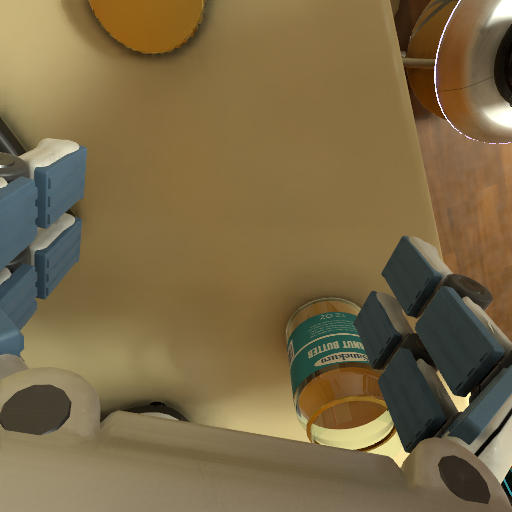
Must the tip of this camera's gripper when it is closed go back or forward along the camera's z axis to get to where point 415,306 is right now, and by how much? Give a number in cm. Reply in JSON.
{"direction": "back", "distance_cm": 1.8}

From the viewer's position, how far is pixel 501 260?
4.634 feet

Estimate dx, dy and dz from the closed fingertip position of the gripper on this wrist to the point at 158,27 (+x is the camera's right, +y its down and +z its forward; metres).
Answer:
(-0.051, -0.132, 0.072)

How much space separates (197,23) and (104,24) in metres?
0.055

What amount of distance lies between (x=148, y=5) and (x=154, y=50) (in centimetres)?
2.3

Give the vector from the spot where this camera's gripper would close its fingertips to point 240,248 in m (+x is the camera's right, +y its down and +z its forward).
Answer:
(-0.006, -0.003, 0.168)

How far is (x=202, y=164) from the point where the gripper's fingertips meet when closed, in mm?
149

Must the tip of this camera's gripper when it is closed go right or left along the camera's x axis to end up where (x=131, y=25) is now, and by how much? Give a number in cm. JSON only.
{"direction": "left", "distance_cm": 6.7}

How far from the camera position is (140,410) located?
1.324 ft

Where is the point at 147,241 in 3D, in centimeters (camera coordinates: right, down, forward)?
(-9.1, -1.2, 31.2)

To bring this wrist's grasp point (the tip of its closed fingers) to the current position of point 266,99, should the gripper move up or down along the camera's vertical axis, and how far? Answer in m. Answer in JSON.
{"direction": "up", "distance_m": 0.104}

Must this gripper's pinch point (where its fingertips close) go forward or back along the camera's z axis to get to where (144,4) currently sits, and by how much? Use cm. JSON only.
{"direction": "forward", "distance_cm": 6.6}

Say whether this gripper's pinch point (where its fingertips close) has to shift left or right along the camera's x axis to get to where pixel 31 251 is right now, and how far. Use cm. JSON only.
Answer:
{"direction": "left", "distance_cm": 6.4}

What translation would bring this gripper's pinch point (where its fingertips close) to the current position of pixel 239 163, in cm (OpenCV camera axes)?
(-0.6, -6.6, 13.1)

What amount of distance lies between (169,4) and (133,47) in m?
0.033

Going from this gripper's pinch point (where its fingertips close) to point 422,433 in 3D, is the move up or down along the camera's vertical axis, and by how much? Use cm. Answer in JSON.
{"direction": "down", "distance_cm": 5.7}

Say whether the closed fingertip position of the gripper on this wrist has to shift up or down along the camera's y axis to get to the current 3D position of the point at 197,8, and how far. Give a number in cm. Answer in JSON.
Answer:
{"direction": "up", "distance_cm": 14.0}

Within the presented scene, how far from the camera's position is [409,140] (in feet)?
0.897

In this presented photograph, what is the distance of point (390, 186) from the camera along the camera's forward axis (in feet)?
0.954

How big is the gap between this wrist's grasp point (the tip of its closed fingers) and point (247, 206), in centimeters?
15.3
